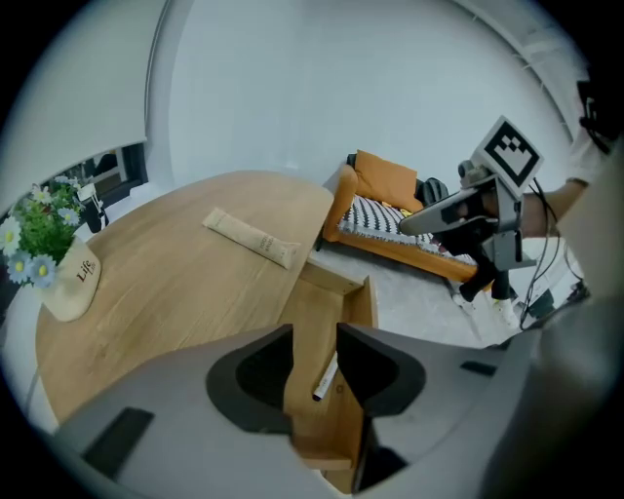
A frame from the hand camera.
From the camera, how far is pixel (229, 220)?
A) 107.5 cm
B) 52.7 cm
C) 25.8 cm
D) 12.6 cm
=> C) 25.8 cm
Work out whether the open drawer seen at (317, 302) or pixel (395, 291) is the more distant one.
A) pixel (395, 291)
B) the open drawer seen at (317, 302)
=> A) pixel (395, 291)
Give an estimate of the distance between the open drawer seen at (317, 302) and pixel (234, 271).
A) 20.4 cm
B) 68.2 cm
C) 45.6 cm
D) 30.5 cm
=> A) 20.4 cm
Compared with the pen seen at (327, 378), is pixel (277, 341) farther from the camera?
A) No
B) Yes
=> A) No
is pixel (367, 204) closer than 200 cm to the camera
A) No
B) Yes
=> B) Yes
